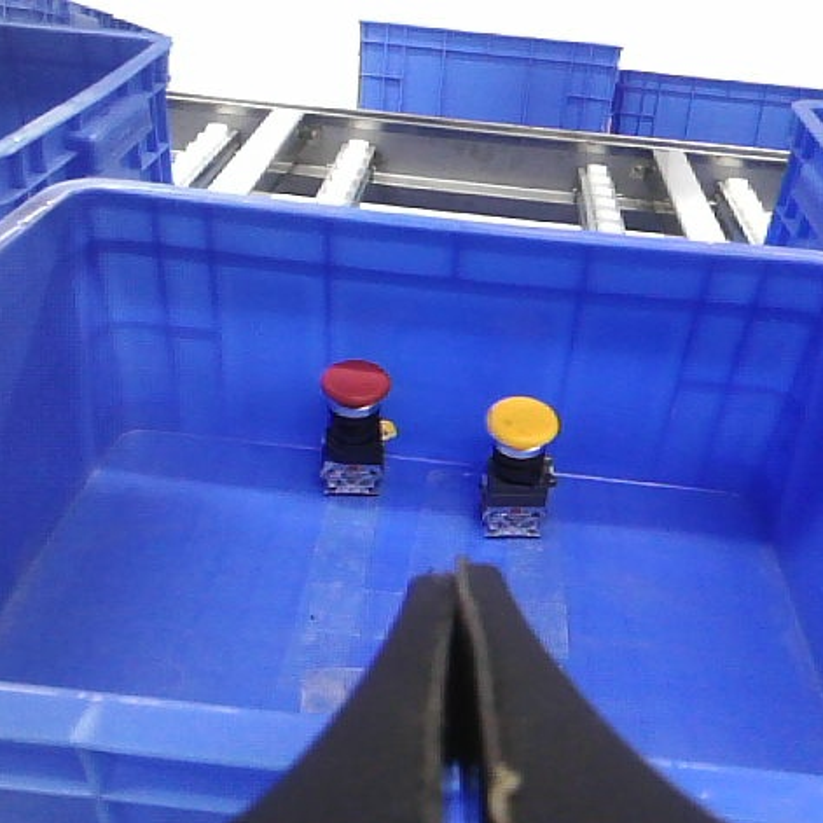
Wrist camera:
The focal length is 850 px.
Suppose the image were accidentally flipped horizontally. Would the yellow button seen at (521, 420) then show up to the right or left of the red button seen at (353, 383)? left
When the yellow button seen at (521, 420) and the red button seen at (353, 383) are slid together sideways, which edge of the yellow button seen at (521, 420) makes contact, left or right? left
